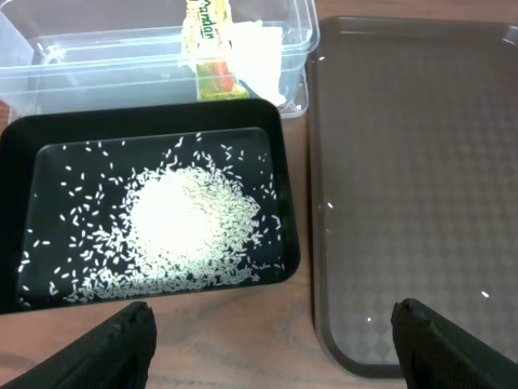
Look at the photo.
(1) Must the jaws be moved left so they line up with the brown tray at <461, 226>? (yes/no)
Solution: No
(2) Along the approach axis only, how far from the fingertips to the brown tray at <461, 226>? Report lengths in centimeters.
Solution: 23.0
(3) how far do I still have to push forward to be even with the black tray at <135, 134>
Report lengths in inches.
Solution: 11.4
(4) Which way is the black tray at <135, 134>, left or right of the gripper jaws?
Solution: left
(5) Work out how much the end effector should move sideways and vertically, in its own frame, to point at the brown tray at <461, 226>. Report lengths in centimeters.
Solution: 19.0 to the right, then 10.9 down
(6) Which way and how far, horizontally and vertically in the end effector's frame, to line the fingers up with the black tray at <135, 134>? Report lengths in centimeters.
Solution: 14.4 to the left, then 3.3 down
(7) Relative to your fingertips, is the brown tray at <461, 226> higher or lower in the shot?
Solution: Higher
